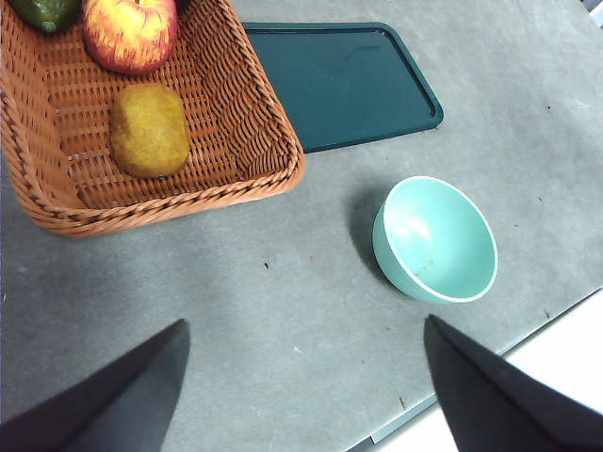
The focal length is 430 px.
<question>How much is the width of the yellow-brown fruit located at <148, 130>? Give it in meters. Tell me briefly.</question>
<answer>The yellow-brown fruit located at <148, 130> measures 0.052 m across.</answer>
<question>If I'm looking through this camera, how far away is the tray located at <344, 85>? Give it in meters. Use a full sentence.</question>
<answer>The estimated depth of the tray located at <344, 85> from the camera is 0.490 m.</answer>
